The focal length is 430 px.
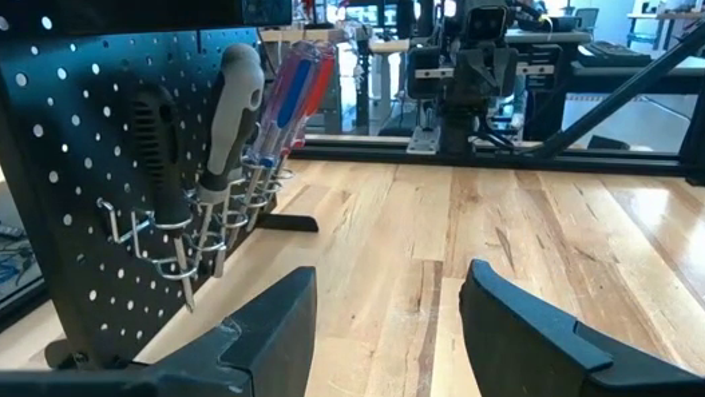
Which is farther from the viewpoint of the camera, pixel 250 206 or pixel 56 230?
pixel 250 206

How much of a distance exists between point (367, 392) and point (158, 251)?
178 mm

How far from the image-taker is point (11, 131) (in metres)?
0.203

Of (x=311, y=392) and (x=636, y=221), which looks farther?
(x=636, y=221)

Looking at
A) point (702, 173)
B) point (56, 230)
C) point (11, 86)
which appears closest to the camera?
point (11, 86)

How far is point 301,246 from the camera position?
0.490 meters

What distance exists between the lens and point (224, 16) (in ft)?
0.692

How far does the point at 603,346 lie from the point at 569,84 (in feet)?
4.032

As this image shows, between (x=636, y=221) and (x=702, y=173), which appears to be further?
(x=702, y=173)

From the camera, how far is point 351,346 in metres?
0.336

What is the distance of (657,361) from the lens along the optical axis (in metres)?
0.061

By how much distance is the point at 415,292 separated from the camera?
40.3 centimetres

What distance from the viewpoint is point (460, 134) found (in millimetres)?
737

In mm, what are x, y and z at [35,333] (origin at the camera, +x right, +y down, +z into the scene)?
(-271, 115, 363)

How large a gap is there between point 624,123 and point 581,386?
895 millimetres

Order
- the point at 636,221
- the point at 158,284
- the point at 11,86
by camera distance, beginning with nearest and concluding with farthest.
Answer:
the point at 11,86, the point at 158,284, the point at 636,221

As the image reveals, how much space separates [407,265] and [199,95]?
0.834ft

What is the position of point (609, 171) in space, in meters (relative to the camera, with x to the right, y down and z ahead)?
(0.416, -0.043, 0.698)

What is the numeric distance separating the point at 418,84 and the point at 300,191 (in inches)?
9.10

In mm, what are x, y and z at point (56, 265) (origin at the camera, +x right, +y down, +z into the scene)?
(-164, 37, 237)

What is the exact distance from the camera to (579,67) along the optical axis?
111.9cm

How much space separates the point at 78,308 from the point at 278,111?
20.6cm

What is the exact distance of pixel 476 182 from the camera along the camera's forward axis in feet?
2.214
